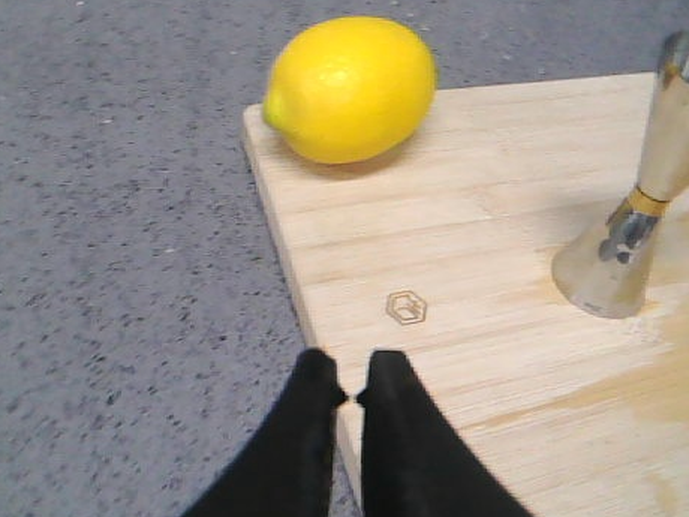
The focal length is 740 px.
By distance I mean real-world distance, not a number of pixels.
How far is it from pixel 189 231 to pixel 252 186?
0.135 feet

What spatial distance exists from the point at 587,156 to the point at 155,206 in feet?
0.726

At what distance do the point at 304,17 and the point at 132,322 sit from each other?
249 mm

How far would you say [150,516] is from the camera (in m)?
0.253

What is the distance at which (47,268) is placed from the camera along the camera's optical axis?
30.9cm

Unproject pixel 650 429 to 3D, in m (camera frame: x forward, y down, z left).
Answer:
(0.281, 0.063, -0.114)

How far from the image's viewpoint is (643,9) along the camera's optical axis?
536 millimetres

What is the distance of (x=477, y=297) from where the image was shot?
1.019 feet

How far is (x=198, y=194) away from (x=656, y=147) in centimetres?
20.1

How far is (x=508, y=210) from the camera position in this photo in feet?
1.143

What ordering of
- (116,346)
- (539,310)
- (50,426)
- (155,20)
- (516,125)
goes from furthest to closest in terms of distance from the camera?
(155,20) → (516,125) → (539,310) → (116,346) → (50,426)

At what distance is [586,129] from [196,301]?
231 mm

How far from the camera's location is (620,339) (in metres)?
0.307

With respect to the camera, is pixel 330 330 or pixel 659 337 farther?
pixel 659 337

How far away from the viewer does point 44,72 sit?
0.388 m

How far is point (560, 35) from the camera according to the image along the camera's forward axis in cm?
49.4

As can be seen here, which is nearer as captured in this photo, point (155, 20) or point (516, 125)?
point (516, 125)

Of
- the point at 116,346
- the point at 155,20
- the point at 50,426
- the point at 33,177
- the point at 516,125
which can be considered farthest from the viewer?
the point at 155,20

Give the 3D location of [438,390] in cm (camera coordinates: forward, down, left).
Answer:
(27.8, 4.8, -3.5)

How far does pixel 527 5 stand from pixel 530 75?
90mm

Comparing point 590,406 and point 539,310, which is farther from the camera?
point 539,310

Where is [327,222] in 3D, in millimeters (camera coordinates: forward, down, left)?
(324, -16, 8)

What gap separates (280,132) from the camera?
0.324 meters
